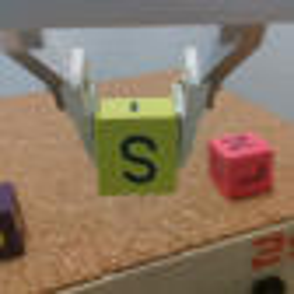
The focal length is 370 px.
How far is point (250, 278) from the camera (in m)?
0.254
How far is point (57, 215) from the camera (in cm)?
26.7
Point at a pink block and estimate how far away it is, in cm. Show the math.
Location: (239, 166)
Opposite edges: (238, 134), (244, 193)
Apparent span = √((244 - 238)² + (193 - 134)²) = 59 px
True span ≈ 4.3 cm
Depth = focal length × true span / apparent span = 370 × 4.3 / 59 = 27.0 cm
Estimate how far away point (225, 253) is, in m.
0.235
